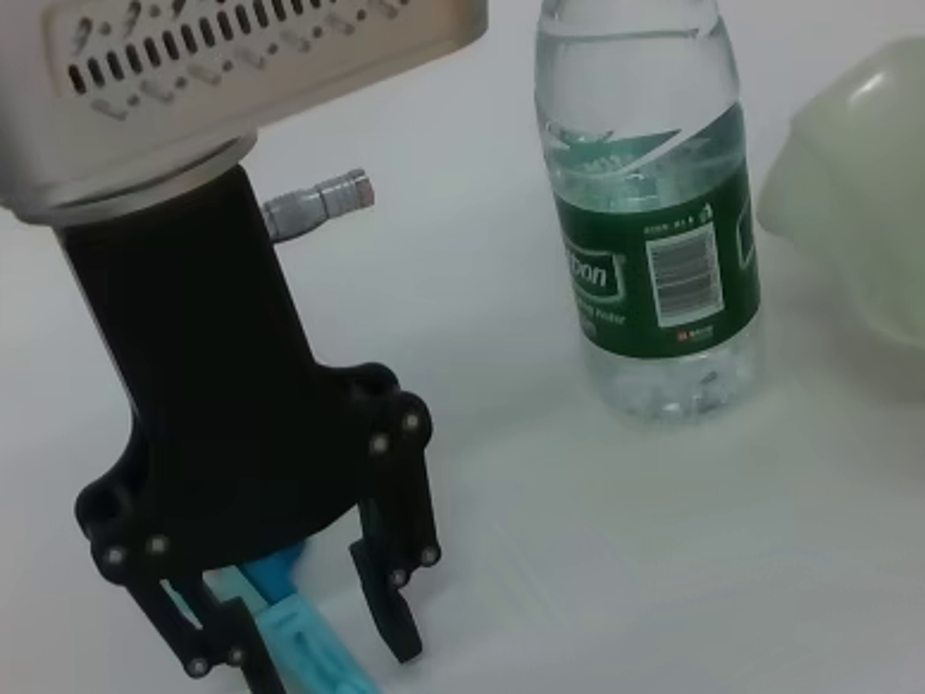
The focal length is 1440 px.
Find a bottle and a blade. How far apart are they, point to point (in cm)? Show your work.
Bottle: at (656, 182), depth: about 41.1 cm
Blade: at (334, 690), depth: about 39.6 cm
Difference across the image: about 16.8 cm
Depth difference = 41.1 - 39.6 = 1.5 cm
Straight-line distance = sqrt(difference across the image^2 + depth difference^2) = sqrt(16.8^2 + 1.5^2) = 16.9 cm
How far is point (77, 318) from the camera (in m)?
0.595
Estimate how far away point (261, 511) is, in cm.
33.2
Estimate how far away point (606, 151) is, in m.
0.409
